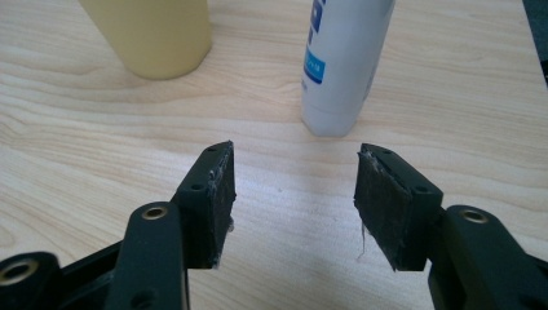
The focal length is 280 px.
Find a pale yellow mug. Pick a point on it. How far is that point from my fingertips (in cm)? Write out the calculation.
Where the fingertips would meet: pixel (295, 171), depth ≈ 11.2 cm
Pale yellow mug: pixel (154, 30), depth ≈ 17.7 cm
Ahead = object depth - fingertip depth = 17.7 - 11.2 = 6.5 cm
Right of the fingertips ≈ -8.4 cm
Down from the fingertips ≈ -8.5 cm
Total distance = √(ahead² + right² + down²) = √(6.5² + (-8.4)² + (-8.5)²) = 13.6 cm
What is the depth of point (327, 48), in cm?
12.5
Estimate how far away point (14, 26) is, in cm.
26.1
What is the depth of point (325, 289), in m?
0.13
